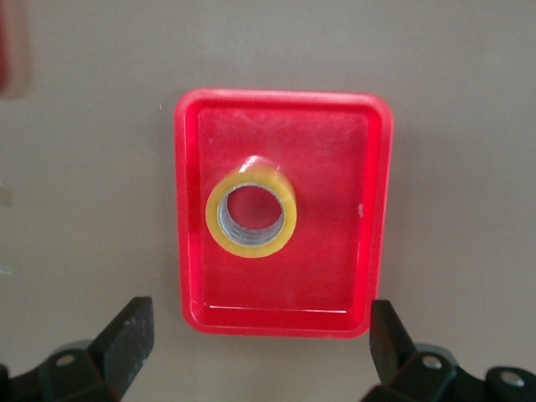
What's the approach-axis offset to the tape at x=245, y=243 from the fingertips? Moving straight along its axis, the tool tip reaches the level of the tape at x=245, y=243 after 30.3 cm.
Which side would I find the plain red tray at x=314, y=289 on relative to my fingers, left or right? Horizontally, the plain red tray at x=314, y=289 is offset from the gripper to the right.
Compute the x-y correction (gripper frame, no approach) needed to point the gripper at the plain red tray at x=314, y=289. The alignment correction needed for the plain red tray at x=314, y=289 in the tool frame is 4.9 cm right and 14.9 cm down.
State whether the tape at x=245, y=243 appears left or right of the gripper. To bring the tool in line with the tape at x=245, y=243, nudge it left.
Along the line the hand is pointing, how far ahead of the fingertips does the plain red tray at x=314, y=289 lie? The forward offset of the plain red tray at x=314, y=289 from the gripper's fingertips along the approach axis is 35.5 cm.
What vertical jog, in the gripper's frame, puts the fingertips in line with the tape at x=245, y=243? The gripper's vertical error to the tape at x=245, y=243, expressed in its own frame, is 6.4 cm down.
